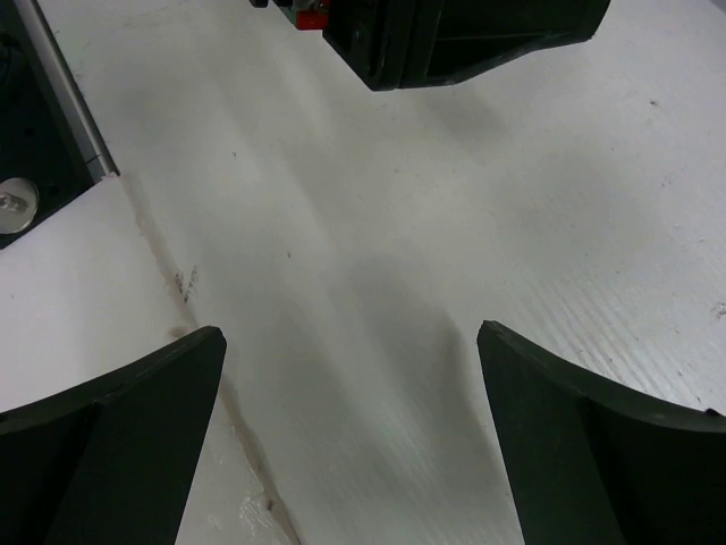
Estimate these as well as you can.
Q1. For this image, determine the depth of the point at (577, 469). A rough figure will do.
A1. 8 centimetres.

Q2. the depth at the point at (318, 319)? A rough figure will do.
A2. 19 centimetres.

Q3. What's the depth of the point at (219, 93) in this frame? A rough figure will do.
A3. 22 centimetres.

Q4. Where along the depth axis is the point at (48, 444), counting from the camera? A rough figure will do.
A4. 7 centimetres.

Q5. Is it the case that the point at (565, 469) is closer to the camera than the point at (57, 117)? (Y/N)
A5. Y.

Q6. How far back from the lens is the point at (449, 81)? A rough figure will do.
A6. 10 centimetres.

Q7. Give me the direct distance from the point at (57, 117) to the point at (565, 469). A rough figure will do.
A7. 27 centimetres.

